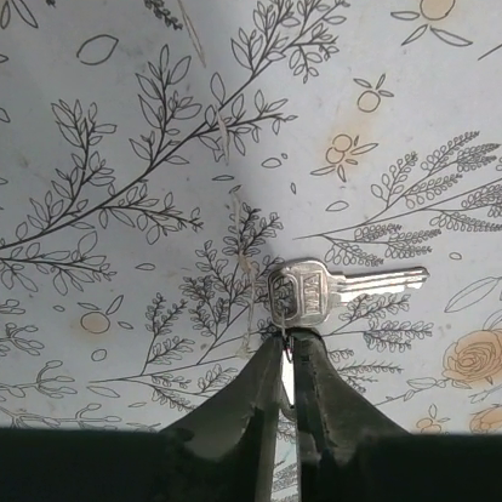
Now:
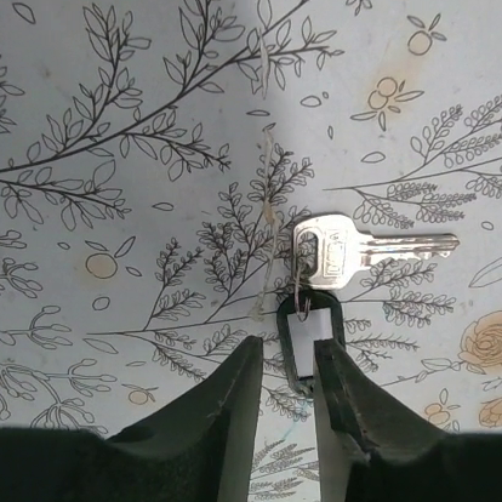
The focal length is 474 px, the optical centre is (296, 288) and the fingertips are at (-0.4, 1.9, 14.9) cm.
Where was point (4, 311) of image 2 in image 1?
[11, 368]
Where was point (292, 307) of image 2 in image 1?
[276, 344]
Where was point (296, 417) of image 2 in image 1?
[293, 440]
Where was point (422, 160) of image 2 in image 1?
[384, 204]
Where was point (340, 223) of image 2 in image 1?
[311, 268]
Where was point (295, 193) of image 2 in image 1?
[266, 244]
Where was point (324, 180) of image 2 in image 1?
[293, 230]
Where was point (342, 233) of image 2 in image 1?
[315, 276]
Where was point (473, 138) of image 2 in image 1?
[431, 180]
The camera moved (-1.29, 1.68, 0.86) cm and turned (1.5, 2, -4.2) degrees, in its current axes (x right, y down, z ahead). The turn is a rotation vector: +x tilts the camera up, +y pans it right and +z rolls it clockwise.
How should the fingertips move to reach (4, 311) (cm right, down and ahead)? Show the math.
Match in image 1: (11, 368)
Lens distortion: small
Corrected for the turn = (11, 368) rotated by (-1.5, -2, 4.2) degrees = (-19, 360)
Disparity in y = 360 - 311 = 49 px
Pixels from centre = 360 - 288 = 72 px
Depth = (focal length * move down - pixels from centre * move ahead) / disparity = (474 * 1.68 - 72 * 0.86) / 49 = (796.32 - 61.92) / 49 = 734.4 / 49 = 15.0 cm
Right of the camera ~ -9.4 cm
Down from the camera ~ 0.7 cm
From the fingertips = (right, down, depth) - fingertips = (-9.4, 0.7, 15.0) - (-0.4, 1.9, 14.9) = (-9.0, -1.2, 0.1) cm
Between the fingers? no
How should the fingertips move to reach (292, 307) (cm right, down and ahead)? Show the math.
Match in image 1: (276, 344)
Lens distortion: small
Corrected for the turn = (276, 344) rotated by (-1.5, -2, 4.2) degrees = (255, 355)
Disparity in y = 355 - 307 = 48 px
Pixels from centre = 355 - 288 = 67 px
Depth = (focal length * move down - pixels from centre * move ahead) / disparity = (474 * 1.68 - 67 * 0.86) / 48 = (796.32 - 57.62) / 48 = 738.7 / 48 = 15.4 cm
Right of the camera = (x - centre x) * depth / focal length = (292 - 296) * 15.4 / 474 = -0.1 cm
Down from the camera = (y - centre y) * depth / focal length = (307 - 288) * 15.4 / 474 = 0.6 cm
From the fingertips = (right, down, depth) - fingertips = (-0.1, 0.6, 15.4) - (-0.4, 1.9, 14.9) = (0.3, -1.3, 0.5) cm
Between the fingers? maybe
